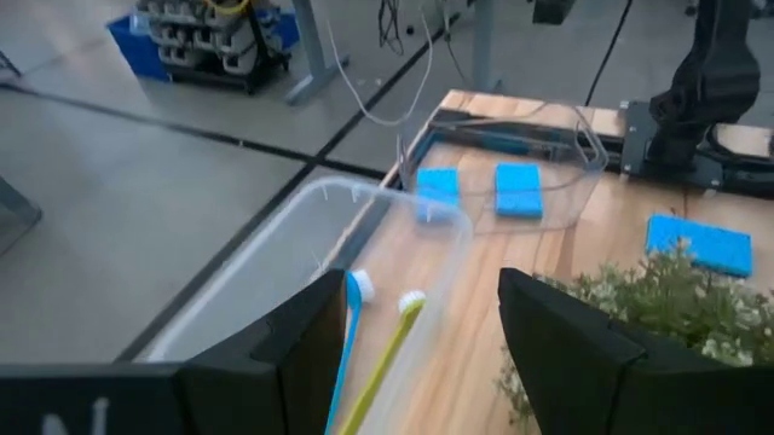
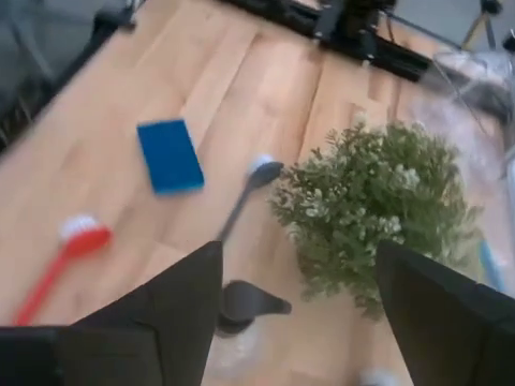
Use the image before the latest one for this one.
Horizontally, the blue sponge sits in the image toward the right.
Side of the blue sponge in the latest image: left.
